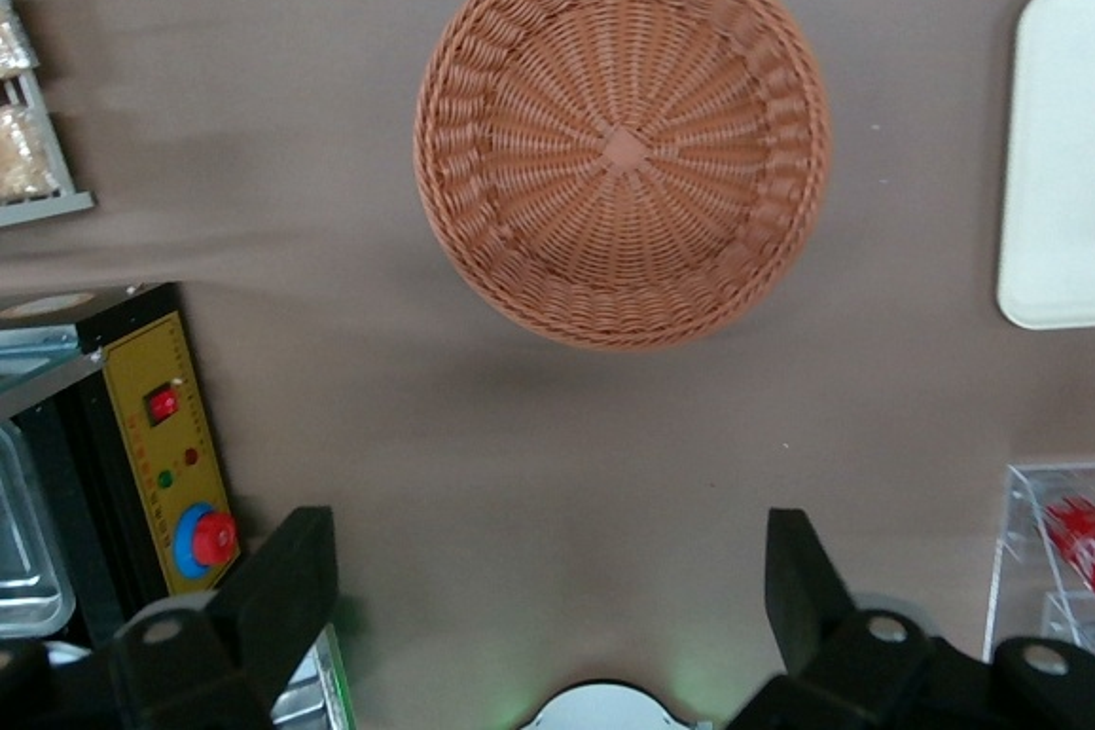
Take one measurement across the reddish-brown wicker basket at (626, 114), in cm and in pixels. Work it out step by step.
Actual size ~ 29.1 cm
Edges: (415, 139), (828, 139)
Apparent size = 828 - 415 = 413 px
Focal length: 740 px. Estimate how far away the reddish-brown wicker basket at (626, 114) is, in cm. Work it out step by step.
Distance = focal length * actual size / apparent size = 740 * 29.1 / 413 = 52.1 cm
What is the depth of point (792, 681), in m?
0.088
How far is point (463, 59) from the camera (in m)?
0.516
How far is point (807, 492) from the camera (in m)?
0.649
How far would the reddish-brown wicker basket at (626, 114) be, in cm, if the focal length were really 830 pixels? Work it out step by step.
Distance = focal length * actual size / apparent size = 830 * 29.1 / 413 = 58.5 cm
